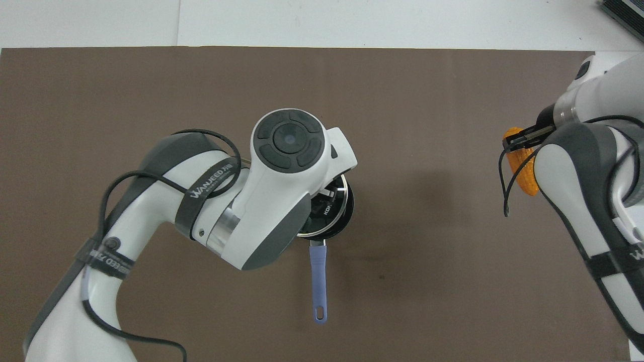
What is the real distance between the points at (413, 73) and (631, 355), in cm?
86.8
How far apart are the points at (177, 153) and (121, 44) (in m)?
0.774
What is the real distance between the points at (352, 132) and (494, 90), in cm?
40.0
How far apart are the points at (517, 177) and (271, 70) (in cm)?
65.7
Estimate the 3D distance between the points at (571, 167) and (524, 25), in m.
0.765
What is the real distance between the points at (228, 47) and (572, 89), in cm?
78.2
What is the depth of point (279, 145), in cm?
33.0
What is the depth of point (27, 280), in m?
0.827
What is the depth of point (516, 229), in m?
0.865
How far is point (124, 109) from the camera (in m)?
0.897
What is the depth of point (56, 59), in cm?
92.9
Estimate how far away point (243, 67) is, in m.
0.925
